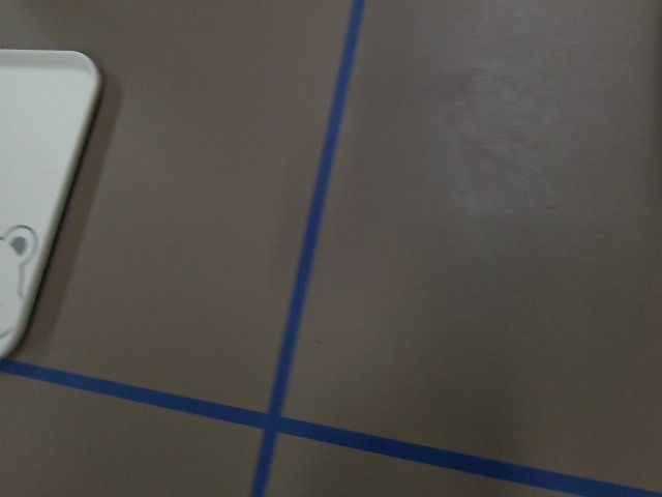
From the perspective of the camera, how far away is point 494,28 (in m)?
0.351

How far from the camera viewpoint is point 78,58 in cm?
41.7

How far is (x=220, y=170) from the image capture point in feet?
1.215

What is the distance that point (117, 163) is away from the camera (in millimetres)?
390

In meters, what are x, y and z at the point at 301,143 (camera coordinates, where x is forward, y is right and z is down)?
(0.362, -0.023, -0.078)

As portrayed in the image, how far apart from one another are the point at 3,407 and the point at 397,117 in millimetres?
368

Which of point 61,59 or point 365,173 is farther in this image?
point 61,59

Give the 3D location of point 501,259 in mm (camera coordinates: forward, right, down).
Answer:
(313, 110, 8)

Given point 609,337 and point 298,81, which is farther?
point 298,81

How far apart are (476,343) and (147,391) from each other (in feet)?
0.756

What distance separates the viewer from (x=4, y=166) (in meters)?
0.411

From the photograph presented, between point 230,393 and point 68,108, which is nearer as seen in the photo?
point 230,393

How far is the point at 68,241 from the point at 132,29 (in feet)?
0.639

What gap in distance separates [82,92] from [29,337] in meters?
0.208

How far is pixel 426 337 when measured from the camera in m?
0.311

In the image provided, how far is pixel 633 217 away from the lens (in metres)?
0.302

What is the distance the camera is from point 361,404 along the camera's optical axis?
31.0 cm

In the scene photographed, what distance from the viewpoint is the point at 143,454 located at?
13.04 inches

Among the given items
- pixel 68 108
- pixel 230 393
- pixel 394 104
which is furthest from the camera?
pixel 68 108

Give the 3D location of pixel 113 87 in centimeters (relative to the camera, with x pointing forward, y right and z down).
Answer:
(41.0, -18.8, -13.7)

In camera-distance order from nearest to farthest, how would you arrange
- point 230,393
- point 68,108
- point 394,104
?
point 230,393
point 394,104
point 68,108

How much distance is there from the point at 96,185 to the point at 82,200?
0.65 inches

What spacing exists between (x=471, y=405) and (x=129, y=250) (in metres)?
0.271
